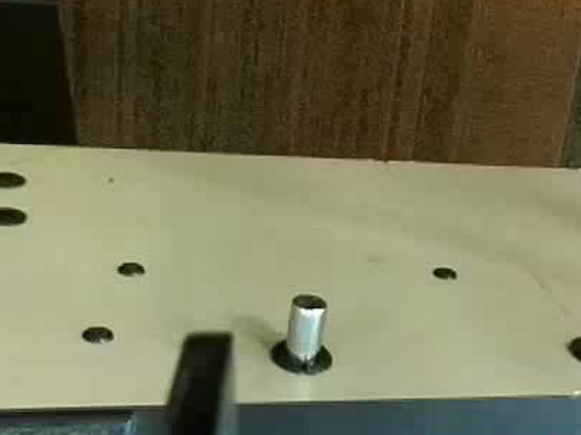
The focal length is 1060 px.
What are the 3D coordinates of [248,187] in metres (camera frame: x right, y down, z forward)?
(-0.025, -0.018, 0.641)

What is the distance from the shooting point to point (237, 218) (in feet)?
1.954

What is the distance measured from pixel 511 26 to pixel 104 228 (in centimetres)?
88.7

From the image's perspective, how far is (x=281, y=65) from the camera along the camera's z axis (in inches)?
50.23

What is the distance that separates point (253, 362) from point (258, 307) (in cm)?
5.2

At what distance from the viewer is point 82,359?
434 millimetres

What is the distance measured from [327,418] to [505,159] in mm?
1018

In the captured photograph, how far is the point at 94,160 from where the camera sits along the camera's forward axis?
646mm

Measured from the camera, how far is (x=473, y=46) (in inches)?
52.11

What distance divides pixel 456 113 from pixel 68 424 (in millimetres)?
1029

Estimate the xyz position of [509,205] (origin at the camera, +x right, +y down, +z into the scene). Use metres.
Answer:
(0.141, -0.008, 0.675)

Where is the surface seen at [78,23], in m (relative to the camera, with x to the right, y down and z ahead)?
(-0.237, -0.217, 1.202)

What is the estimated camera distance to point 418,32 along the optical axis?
129.9 centimetres

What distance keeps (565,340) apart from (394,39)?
0.832m

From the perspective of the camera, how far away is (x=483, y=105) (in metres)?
1.361

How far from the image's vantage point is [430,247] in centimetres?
59.4

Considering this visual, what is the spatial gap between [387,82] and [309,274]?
0.808 m

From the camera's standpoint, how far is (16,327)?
1.471 feet
